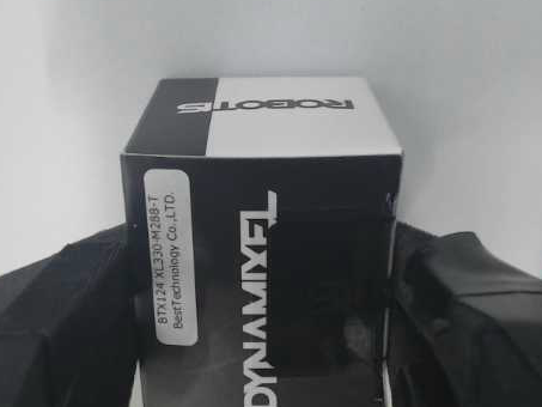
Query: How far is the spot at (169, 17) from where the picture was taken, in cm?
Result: roughly 17.8cm
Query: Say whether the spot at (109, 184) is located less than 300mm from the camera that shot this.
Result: yes
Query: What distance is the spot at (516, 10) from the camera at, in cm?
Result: roughly 18.2cm
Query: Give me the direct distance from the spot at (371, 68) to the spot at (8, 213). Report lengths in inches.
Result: roughly 3.8in
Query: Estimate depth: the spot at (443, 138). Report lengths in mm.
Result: roughly 192mm
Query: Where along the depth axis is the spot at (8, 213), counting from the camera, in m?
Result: roughly 0.194m
